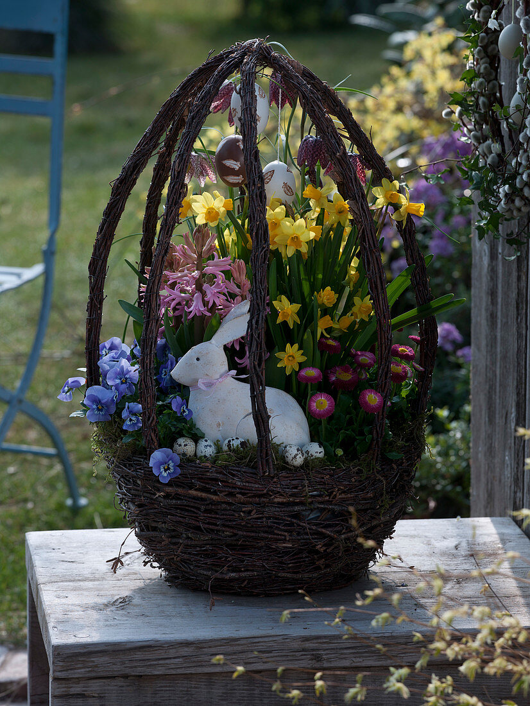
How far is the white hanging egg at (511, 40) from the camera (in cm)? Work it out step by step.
Edges: (518, 24), (502, 56)
Physical size: about 5.1 cm
Apparent size = sqrt((518 - 502)^2 + (56 - 24)^2) = 36 px
Focal length: about 2750 px
Depth = focal length * physical size / apparent size = 2750 * 5.1 / 36 = 389.6 cm
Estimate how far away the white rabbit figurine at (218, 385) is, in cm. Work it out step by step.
Edges: (232, 308), (301, 447)
Physical size: about 21.5 cm
Apparent size = sqrt((301 - 232)^2 + (447 - 308)^2) = 155 px
Depth = focal length * physical size / apparent size = 2750 * 21.5 / 155 = 381.5 cm
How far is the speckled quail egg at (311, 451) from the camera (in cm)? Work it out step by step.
Edges: (302, 450), (324, 450)
Physical size: about 3.0 cm
Apparent size = 324 - 302 = 22 px
Depth = focal length * physical size / apparent size = 2750 * 3.0 / 22 = 375.0 cm
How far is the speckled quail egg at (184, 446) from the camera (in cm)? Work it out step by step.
Edges: (172, 447), (195, 447)
Physical size: about 3.2 cm
Apparent size = 195 - 172 = 23 px
Depth = focal length * physical size / apparent size = 2750 * 3.2 / 23 = 382.6 cm
